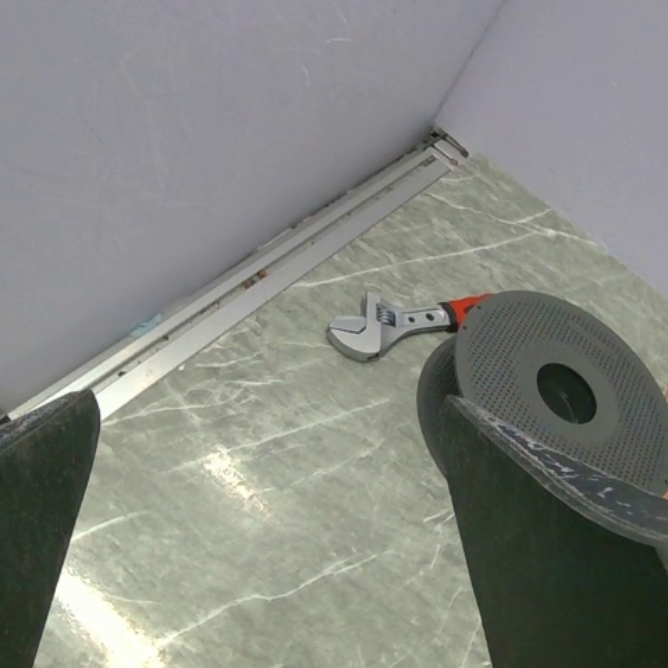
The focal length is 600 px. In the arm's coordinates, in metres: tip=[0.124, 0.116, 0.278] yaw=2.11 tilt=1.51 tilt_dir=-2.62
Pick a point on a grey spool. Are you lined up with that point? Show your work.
Grey spool: pixel (550, 369)
Spot straight below the gripper: (142, 615)
Offset right in the picture ≈ 0.295 m
Offset up in the picture ≈ 0.194 m
Picture right, in the arm's axes = (cos(yaw), sin(yaw)) = (cos(2.11), sin(2.11)) = (-0.513, 0.858)
Picture up, in the arm's axes = (-sin(yaw), cos(yaw)) = (-0.858, -0.513)
Move = offset right * picture right + offset up * picture up = 0.295 * (-0.513, 0.858) + 0.194 * (-0.858, -0.513) = (-0.318, 0.154) m
Target = tip + move = (0.124, 0.116) + (-0.318, 0.154) = (-0.194, 0.270) m
Length of the move = sqrt((-0.318)^2 + 0.154^2) = 0.353 m
Lined up (within 0.02 m)? 0.353 >= 0.02, so no
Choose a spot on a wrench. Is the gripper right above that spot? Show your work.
Wrench: pixel (365, 334)
Spot straight below the gripper: (142, 615)
Offset right in the picture ≈ 0.152 m
Offset up in the picture ≈ 0.229 m
Picture right, in the arm's axes = (cos(yaw), sin(yaw)) = (cos(2.11), sin(2.11)) = (-0.513, 0.858)
Picture up, in the arm's axes = (-sin(yaw), cos(yaw)) = (-0.858, -0.513)
Move = offset right * picture right + offset up * picture up = 0.152 * (-0.513, 0.858) + 0.229 * (-0.858, -0.513) = (-0.274, 0.013) m
Target = tip + move = (0.124, 0.116) + (-0.274, 0.013) = (-0.150, 0.129) m
Length of the move = sqrt((-0.274)^2 + 0.013^2) = 0.274 m
Lined up (within 0.02 m)? 0.274 >= 0.02, so no
